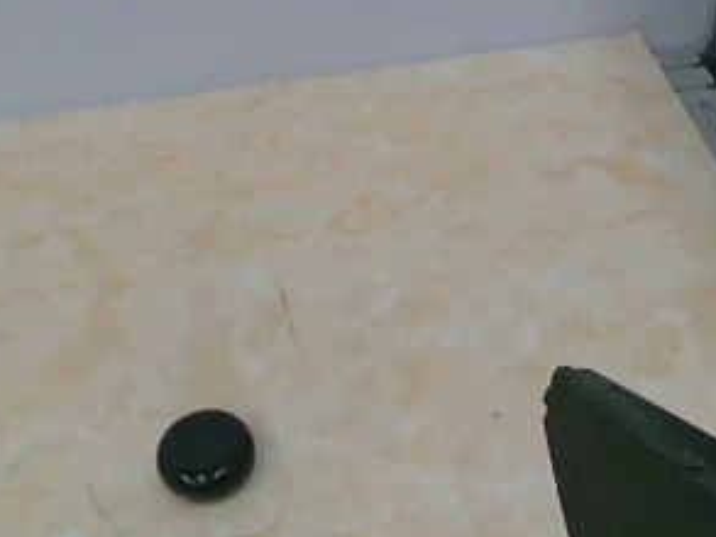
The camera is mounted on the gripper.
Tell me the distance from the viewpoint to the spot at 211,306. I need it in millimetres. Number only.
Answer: 562
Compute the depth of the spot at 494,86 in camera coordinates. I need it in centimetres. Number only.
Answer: 70.2
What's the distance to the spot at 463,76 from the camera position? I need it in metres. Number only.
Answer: 0.714
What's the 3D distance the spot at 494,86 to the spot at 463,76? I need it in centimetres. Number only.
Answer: 2.7
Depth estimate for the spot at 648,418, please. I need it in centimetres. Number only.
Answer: 12.1
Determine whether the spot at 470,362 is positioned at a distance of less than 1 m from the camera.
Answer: Yes
